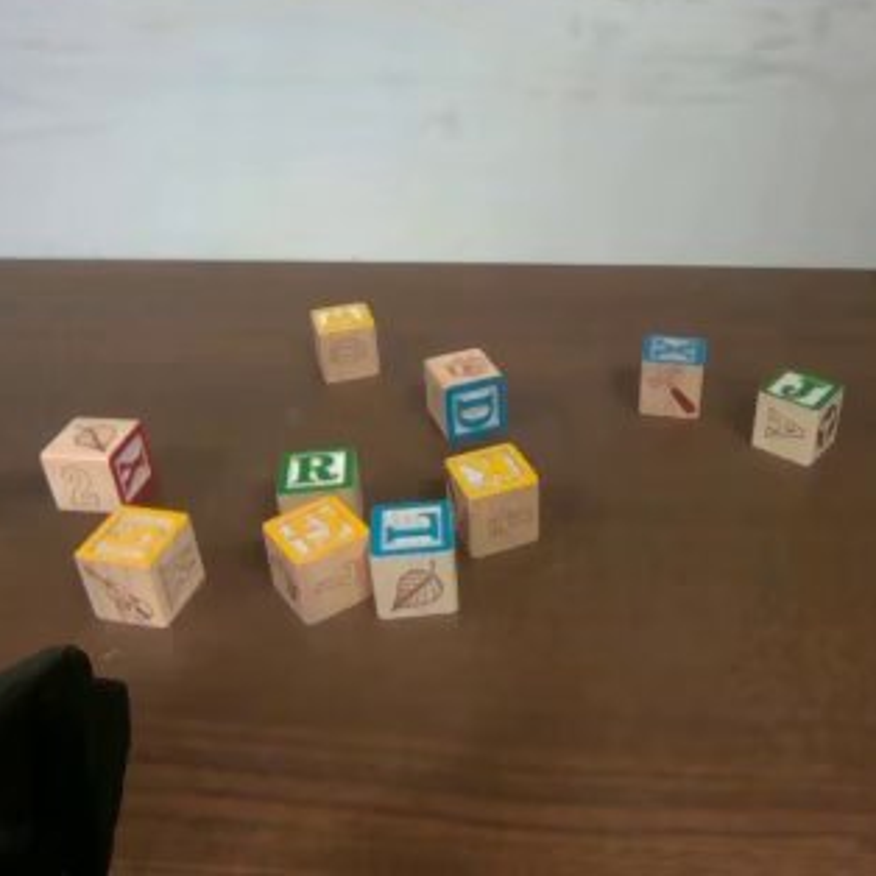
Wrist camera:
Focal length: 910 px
**Question:** Measured side to side, is the wooden letter block at (313, 537) larger than 2 cm?
[a] Yes
[b] No
**Answer:** [a] Yes

